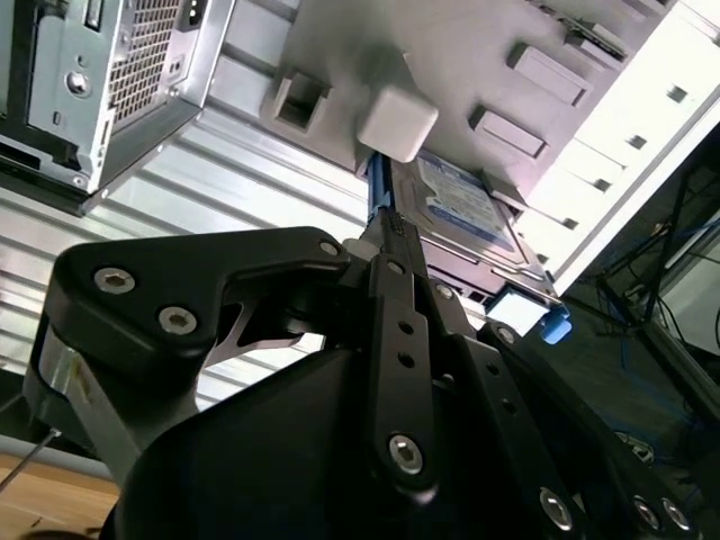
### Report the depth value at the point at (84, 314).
From the viewpoint of this photo, the point at (84, 314) is 7.1 centimeters away.

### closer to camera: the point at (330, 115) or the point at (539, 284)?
Between the point at (330, 115) and the point at (539, 284), the one more in the foreground is the point at (539, 284).

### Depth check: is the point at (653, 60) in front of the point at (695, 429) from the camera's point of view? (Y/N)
Y.

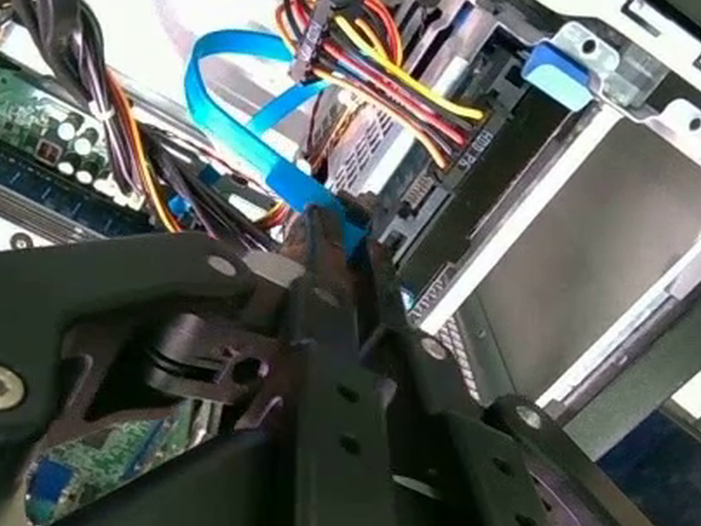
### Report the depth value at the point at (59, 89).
From the viewpoint of this photo, the point at (59, 89) is 31.2 centimeters away.

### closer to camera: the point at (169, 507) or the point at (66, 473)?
Between the point at (169, 507) and the point at (66, 473), the one more in the foreground is the point at (169, 507).

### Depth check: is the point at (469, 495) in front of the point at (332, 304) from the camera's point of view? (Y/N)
Y.

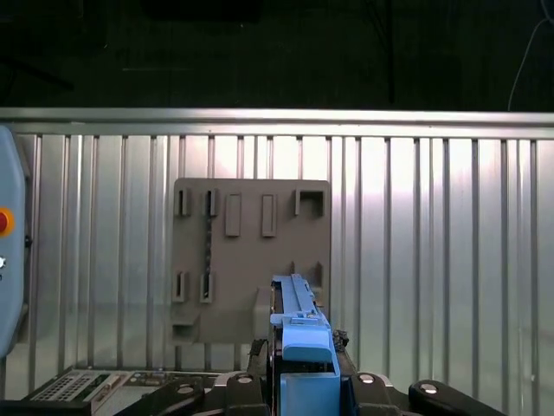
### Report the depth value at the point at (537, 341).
From the viewpoint of this photo, the point at (537, 341) is 45.2 centimeters away.

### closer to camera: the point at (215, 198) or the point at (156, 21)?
Between the point at (215, 198) and the point at (156, 21), the one more in the foreground is the point at (215, 198).

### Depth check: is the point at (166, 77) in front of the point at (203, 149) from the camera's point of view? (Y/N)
N.

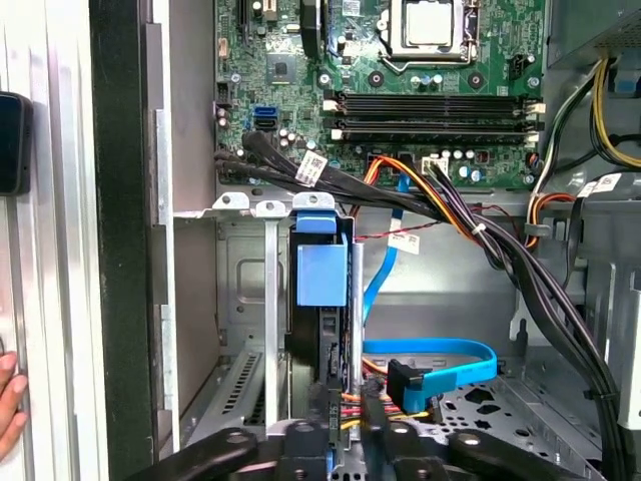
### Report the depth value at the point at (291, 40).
From the viewpoint of this photo, the point at (291, 40) is 29.3 centimeters away.

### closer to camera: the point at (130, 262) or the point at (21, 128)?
Between the point at (130, 262) and the point at (21, 128), the one more in the foreground is the point at (130, 262).

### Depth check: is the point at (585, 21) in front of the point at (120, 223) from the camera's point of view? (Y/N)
N.

